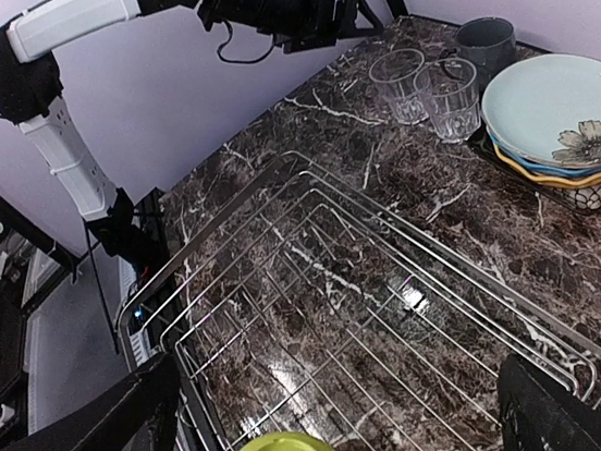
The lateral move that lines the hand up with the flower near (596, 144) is 27 centimeters to the right.
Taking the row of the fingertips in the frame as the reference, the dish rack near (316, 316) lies above it.
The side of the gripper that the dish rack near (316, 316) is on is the left.
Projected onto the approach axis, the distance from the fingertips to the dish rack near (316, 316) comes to 25 centimeters.
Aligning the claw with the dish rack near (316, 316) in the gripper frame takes 3 centimeters to the left and 22 centimeters down.
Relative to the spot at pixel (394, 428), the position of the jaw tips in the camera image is higher.
